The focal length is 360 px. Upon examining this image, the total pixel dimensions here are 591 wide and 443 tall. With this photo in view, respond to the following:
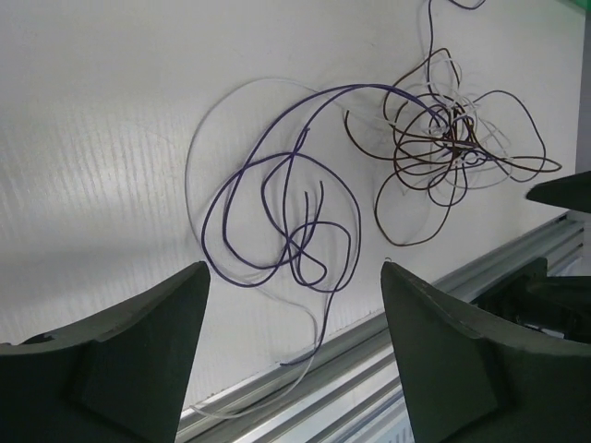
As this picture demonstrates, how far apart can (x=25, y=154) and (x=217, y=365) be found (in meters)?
0.16

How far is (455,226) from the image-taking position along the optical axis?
387mm

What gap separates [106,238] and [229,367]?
4.64 inches

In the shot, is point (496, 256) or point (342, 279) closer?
point (342, 279)

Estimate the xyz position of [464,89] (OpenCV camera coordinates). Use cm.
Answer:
(18.8, -14.6, 36.5)

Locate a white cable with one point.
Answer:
[186,171]

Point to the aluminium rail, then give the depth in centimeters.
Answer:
(346, 369), 31.2 centimeters

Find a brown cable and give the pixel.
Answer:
[439, 138]

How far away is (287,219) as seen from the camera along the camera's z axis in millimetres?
254

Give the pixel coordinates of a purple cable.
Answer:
[300,250]

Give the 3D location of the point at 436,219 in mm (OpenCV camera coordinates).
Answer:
(155, -10, 362)

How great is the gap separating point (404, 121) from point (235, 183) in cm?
17.6

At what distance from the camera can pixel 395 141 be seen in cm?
31.1

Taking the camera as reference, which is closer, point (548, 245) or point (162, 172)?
point (162, 172)

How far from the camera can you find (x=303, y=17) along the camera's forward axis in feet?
0.79

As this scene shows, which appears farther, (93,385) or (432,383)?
(432,383)

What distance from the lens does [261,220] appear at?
24.2 cm

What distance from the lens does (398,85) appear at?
0.30 metres

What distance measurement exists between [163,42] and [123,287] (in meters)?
0.13

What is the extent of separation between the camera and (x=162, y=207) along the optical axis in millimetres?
202

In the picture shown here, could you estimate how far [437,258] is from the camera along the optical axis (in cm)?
37.3
